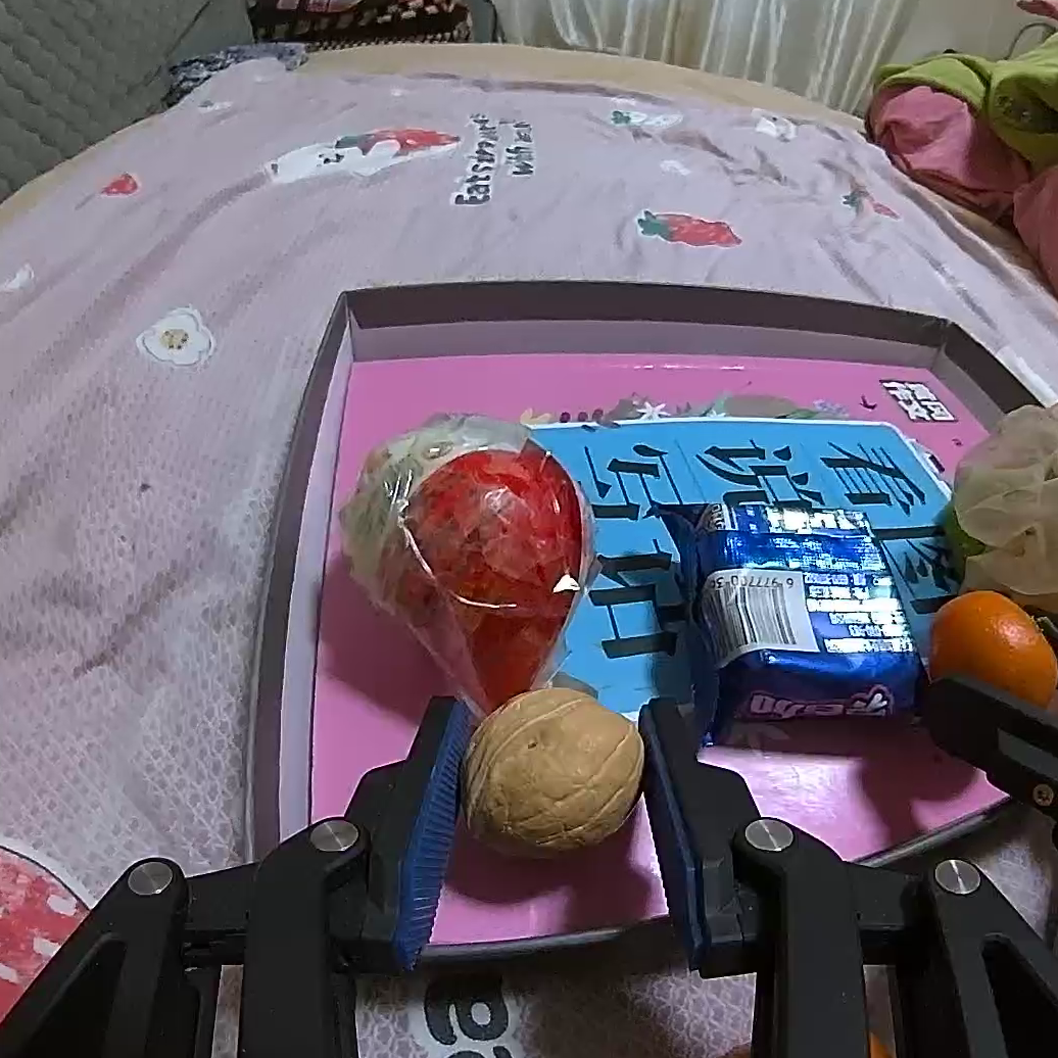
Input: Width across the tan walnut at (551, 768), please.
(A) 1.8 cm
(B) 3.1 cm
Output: (B) 3.1 cm
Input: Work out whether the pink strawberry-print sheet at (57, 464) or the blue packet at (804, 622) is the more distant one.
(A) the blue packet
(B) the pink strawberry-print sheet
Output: (B) the pink strawberry-print sheet
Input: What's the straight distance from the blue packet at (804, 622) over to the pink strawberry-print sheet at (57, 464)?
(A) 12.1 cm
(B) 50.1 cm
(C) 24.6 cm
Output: (C) 24.6 cm
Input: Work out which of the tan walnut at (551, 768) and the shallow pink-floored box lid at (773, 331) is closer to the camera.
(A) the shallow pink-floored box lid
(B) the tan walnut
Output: (B) the tan walnut
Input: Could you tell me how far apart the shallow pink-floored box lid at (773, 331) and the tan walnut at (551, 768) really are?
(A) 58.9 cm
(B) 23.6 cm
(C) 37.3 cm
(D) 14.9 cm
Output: (B) 23.6 cm
